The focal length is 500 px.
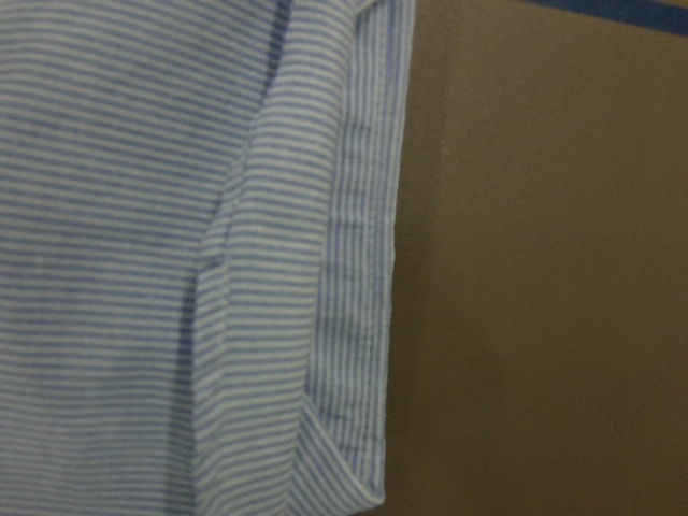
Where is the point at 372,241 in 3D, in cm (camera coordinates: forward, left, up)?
(15.0, -0.8, 0.5)

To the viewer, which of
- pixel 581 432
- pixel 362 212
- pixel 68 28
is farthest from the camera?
pixel 581 432

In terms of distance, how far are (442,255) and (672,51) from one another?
0.112m

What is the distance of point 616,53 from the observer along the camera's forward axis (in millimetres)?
170

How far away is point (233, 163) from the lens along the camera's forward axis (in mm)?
133

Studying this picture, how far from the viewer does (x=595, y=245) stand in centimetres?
17.0

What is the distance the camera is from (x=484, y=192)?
0.162 metres

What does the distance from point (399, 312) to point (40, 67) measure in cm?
11.4

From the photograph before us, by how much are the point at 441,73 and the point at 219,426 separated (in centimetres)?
12.2

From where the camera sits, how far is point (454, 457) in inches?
6.39

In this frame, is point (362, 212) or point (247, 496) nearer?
point (247, 496)

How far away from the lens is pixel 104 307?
0.403 feet

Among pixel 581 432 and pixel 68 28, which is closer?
pixel 68 28

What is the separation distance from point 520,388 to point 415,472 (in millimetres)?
44

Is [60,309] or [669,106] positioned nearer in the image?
[60,309]

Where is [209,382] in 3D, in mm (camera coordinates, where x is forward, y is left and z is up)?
(120, 33, -30)

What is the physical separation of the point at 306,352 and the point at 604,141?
12.4 cm

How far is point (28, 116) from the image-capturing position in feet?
0.359

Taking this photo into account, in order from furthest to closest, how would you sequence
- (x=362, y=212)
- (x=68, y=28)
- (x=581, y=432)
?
(x=581, y=432)
(x=362, y=212)
(x=68, y=28)

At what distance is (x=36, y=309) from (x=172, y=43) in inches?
2.80

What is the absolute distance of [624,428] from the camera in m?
0.174

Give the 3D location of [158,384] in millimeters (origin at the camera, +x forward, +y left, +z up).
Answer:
(128, 48, -33)

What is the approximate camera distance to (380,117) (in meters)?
0.149
